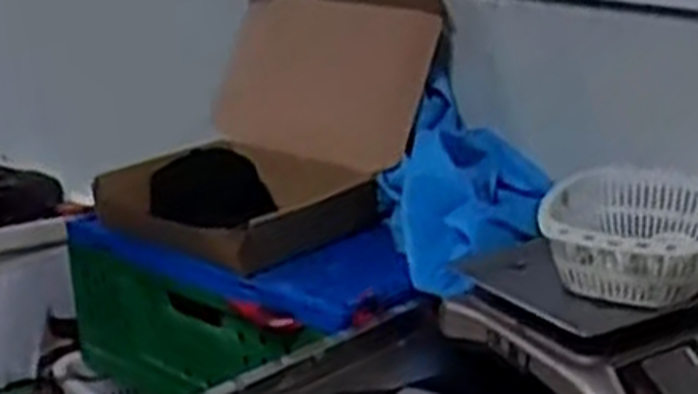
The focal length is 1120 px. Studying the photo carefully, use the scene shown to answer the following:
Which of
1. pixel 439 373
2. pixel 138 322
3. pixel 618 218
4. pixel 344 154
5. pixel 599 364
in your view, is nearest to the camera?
pixel 599 364

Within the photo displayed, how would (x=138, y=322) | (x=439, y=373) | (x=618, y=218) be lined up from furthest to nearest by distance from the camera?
(x=138, y=322), (x=618, y=218), (x=439, y=373)

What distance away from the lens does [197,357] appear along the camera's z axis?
1.50 meters

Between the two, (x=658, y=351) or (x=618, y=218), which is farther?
(x=618, y=218)

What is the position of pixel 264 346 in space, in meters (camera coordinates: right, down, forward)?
(-0.104, 0.186, 1.391)

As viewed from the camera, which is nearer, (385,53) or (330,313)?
(330,313)

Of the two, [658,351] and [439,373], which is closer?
[658,351]

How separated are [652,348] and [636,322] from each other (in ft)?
0.16

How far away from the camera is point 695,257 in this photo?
3.701 ft

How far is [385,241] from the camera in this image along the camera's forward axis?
4.726ft

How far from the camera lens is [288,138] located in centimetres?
178.3

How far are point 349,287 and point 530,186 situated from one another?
0.27m

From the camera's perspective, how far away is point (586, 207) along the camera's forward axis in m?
1.47

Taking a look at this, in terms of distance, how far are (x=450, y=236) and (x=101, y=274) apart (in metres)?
0.55

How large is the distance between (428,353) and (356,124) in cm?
49.9

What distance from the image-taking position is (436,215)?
1343 mm

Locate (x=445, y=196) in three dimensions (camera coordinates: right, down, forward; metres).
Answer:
(0.119, -0.001, 1.375)

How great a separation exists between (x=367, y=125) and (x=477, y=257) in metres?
0.47

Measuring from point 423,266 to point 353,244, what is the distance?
0.13 metres

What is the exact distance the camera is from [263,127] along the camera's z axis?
1.81m

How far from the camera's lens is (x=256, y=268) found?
1.40 m

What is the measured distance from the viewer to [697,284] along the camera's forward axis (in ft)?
3.75

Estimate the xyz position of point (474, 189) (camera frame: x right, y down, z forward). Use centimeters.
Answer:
(15.6, -0.9, 139.2)
